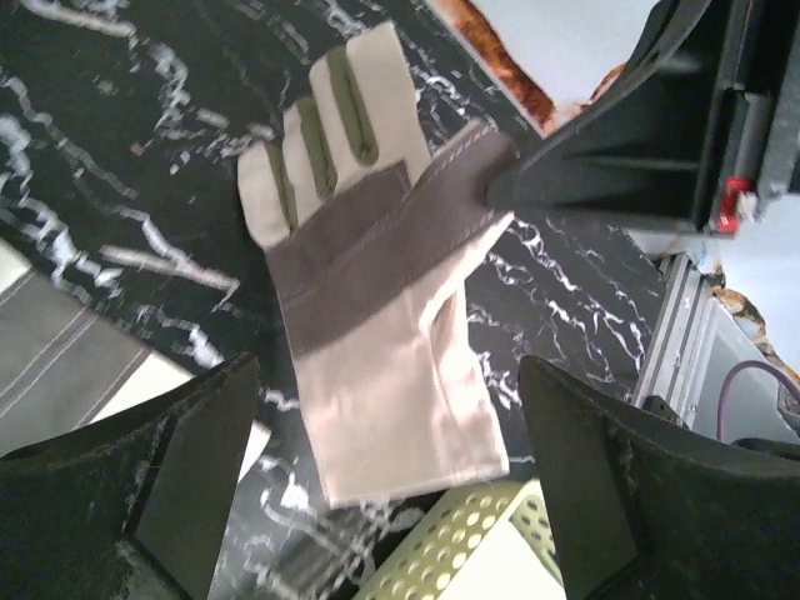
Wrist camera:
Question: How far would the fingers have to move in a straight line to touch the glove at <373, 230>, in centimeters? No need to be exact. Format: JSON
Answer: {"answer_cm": 11}

